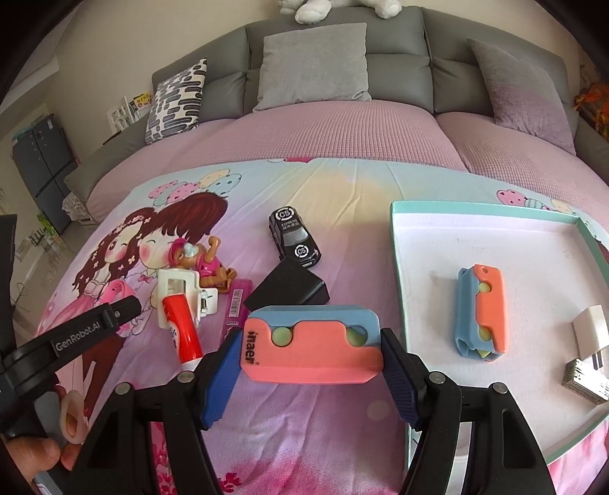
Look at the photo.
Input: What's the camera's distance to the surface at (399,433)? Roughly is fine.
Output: 4 in
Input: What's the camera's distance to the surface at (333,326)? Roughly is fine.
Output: 4 in
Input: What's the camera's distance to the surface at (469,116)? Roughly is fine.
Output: 19 in
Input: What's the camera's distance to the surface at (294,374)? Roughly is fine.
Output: 4 in
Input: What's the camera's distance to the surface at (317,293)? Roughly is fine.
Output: 6 in
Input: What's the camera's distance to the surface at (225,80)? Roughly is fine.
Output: 30 in
